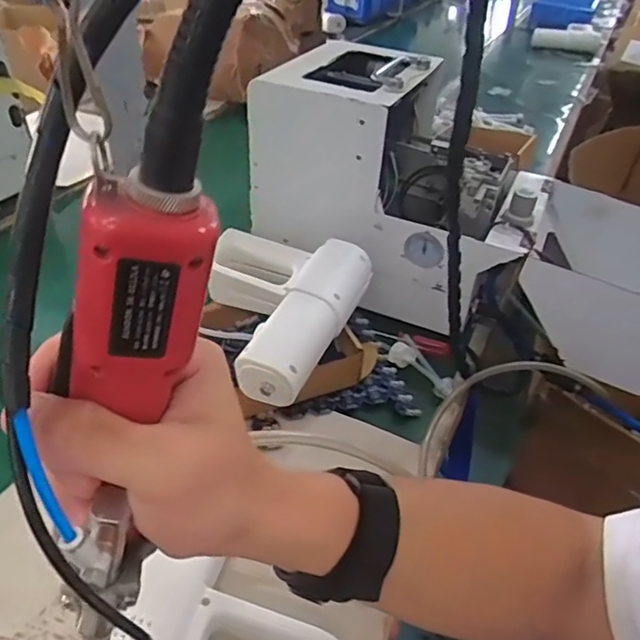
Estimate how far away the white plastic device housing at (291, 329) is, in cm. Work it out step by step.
Opposite edges: (280, 243), (280, 407)
Actual size ≈ 17.1 cm
Apparent size = 407 - 243 = 164 px
Focal length ≈ 580 px
Distance from the camera = focal length × actual size / apparent size = 580 × 17.1 / 164 = 60.5 cm
